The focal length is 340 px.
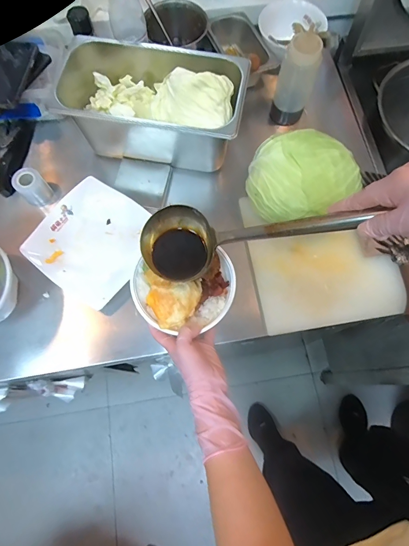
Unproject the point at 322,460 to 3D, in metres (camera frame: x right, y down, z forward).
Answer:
(0.425, 0.676, 1.207)

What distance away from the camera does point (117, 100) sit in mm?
630

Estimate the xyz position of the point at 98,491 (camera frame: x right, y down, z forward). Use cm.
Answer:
(-37.8, 78.2, 120.0)

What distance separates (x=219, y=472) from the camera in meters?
0.38

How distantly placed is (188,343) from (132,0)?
2.084ft

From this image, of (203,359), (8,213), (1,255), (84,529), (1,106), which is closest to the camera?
(203,359)

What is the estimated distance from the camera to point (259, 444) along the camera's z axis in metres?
1.21

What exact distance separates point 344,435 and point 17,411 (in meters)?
1.22

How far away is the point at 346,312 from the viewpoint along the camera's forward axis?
58.3cm

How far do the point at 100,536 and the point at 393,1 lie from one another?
67.85 inches

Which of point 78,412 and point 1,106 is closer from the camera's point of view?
point 1,106

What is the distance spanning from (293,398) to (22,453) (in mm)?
1048

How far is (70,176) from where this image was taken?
802 millimetres

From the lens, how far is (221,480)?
378 mm

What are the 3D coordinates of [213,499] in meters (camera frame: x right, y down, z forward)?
(0.010, 0.252, 0.373)

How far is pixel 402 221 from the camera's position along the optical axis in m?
0.29

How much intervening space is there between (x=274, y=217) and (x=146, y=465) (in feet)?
3.65

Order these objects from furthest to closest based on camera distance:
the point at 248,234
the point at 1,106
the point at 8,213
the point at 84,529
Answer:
the point at 84,529 → the point at 8,213 → the point at 1,106 → the point at 248,234

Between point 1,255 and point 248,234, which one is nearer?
point 248,234

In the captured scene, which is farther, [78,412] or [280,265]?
[78,412]

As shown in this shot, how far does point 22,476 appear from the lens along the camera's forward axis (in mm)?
1235

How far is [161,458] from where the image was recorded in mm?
1254

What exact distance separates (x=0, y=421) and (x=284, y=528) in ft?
4.26
